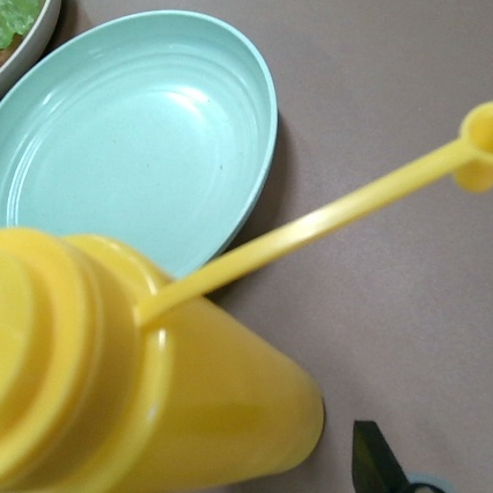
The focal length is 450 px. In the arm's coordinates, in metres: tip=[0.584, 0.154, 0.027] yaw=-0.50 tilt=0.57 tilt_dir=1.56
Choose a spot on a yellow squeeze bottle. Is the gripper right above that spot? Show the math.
Yellow squeeze bottle: at (65, 382)
Spot straight below the gripper: (228, 431)
Error right in the picture ≈ 0.021 m, after correcting for the viewing angle (in raw pixels, the point is left of the landing spot)
Error up in the picture ≈ 0.003 m
Picture right, in the arm's axes = (cos(yaw), sin(yaw)) = (cos(-0.50), sin(-0.50)) = (0.878, -0.479)
Picture up, in the arm's axes = (-sin(yaw), cos(yaw)) = (0.479, 0.878)
Move = error right * picture right + error up * picture up = 0.021 * (0.878, -0.479) + 0.003 * (0.479, 0.878) = (0.020, -0.007) m
New position = tip + move = (0.584, 0.154) + (0.020, -0.007) = (0.604, 0.147) m
Distance to move = sqrt(0.020^2 + (-0.007)^2) = 0.021 m
Lined up (within 0.02 m)? 0.021 >= 0.02, so no
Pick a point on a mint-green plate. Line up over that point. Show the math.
Mint-green plate: at (134, 138)
Spot straight below the gripper: (228, 431)
Error right in the picture ≈ -0.071 m
Error up in the picture ≈ 0.169 m
Picture right, in the arm's axes = (cos(yaw), sin(yaw)) = (cos(-0.50), sin(-0.50)) = (0.878, -0.479)
Picture up, in the arm's axes = (-sin(yaw), cos(yaw)) = (0.479, 0.878)
Move = error right * picture right + error up * picture up = -0.071 * (0.878, -0.479) + 0.169 * (0.479, 0.878) = (0.019, 0.182) m
New position = tip + move = (0.584, 0.154) + (0.019, 0.182) = (0.603, 0.336) m
Distance to move = sqrt(0.019^2 + 0.182^2) = 0.183 m
Lined up before the move (within 0.02 m)? 0.183 >= 0.02, so no
